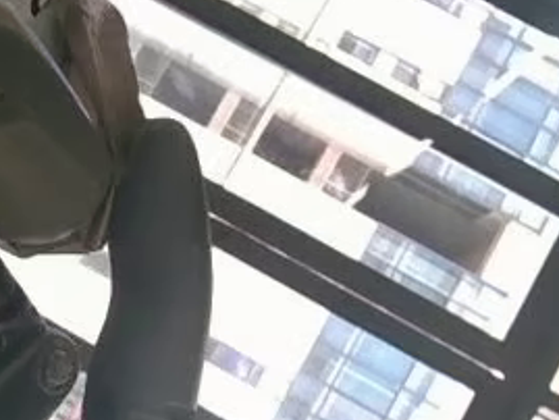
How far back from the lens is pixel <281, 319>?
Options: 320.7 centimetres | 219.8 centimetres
320.7 centimetres

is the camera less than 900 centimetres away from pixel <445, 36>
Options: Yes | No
Yes

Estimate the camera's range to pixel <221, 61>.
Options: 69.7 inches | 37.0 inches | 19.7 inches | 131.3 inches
131.3 inches

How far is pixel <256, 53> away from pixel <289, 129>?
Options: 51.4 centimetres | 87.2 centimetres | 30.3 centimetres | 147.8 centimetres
30.3 centimetres

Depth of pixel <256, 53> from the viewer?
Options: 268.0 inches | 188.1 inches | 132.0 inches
132.0 inches

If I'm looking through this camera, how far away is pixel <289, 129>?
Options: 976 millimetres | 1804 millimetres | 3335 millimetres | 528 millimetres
3335 millimetres

